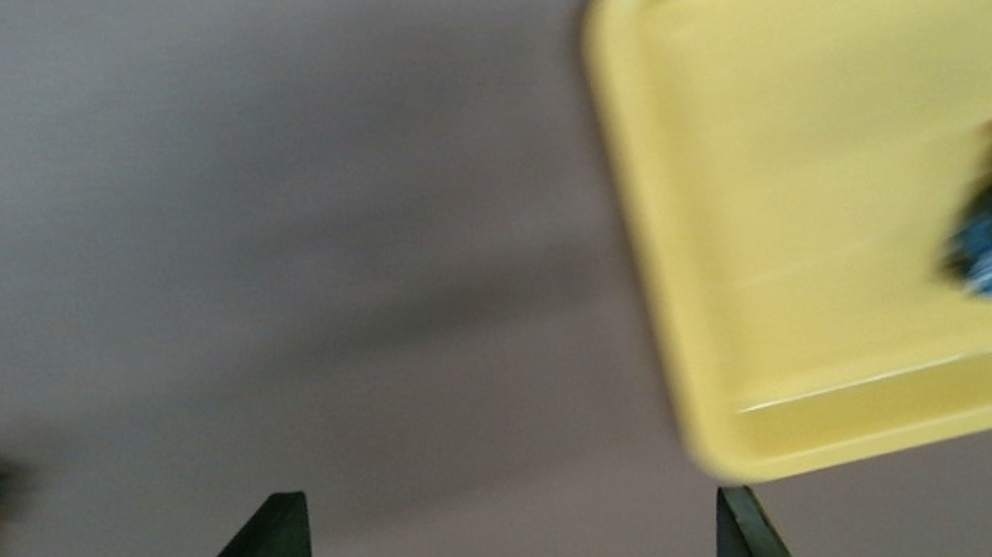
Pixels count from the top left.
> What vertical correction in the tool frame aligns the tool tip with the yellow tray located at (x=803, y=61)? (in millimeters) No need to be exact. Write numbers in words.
Up one hundred twenty-three millimetres
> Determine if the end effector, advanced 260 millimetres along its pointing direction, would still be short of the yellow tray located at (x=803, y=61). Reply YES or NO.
NO
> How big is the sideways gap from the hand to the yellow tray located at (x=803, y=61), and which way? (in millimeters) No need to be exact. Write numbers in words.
Right one hundred sixteen millimetres
